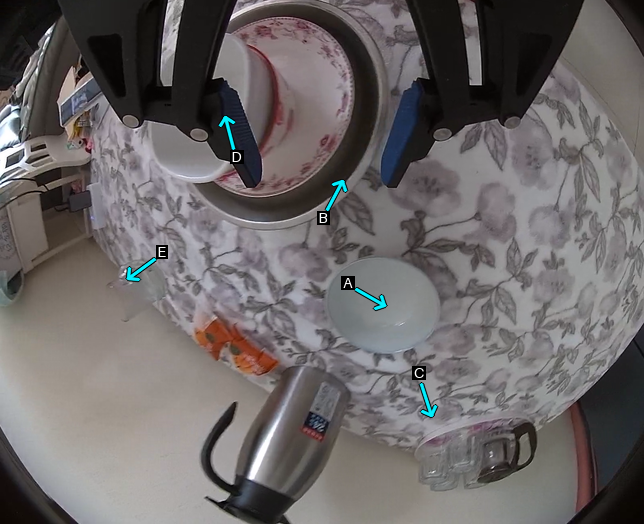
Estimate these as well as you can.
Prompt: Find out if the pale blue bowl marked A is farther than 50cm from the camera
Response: No.

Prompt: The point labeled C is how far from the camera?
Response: ~35.1cm.

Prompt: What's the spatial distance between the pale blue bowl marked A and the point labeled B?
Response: ~14.4cm.

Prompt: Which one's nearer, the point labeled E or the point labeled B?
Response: The point labeled B.

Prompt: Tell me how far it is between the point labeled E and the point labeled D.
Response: ~42.7cm.

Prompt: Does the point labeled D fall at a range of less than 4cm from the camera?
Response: No.

